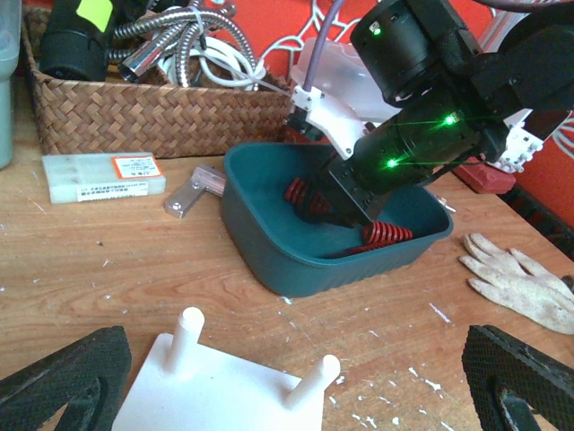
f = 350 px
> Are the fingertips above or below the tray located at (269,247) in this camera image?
The fingertips appear below the tray located at (269,247) in the camera image.
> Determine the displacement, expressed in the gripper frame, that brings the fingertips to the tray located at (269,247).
The fingertips will meet the tray located at (269,247) after a gripper-frame move of 2.1 cm to the left, 6.7 cm down and 16.7 cm forward.
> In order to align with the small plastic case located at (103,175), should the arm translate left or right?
Looks like left.
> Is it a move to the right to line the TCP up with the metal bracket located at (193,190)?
no
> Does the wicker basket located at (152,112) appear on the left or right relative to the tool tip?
Left.
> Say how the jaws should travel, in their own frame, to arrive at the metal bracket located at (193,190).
Using the gripper's own axes, the move from the fingertips to the metal bracket located at (193,190) is 10.6 cm to the left, 5.7 cm down and 26.4 cm forward.
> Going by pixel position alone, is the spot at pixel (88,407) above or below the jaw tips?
In the photo, the spot at pixel (88,407) is below the jaw tips.
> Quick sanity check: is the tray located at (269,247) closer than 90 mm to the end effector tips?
no
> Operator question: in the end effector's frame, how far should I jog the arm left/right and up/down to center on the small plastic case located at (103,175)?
Go 17.6 cm to the left and 2.9 cm down.
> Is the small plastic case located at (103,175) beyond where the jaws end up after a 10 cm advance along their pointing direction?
yes
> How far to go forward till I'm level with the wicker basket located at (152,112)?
Looks like 27.8 cm.
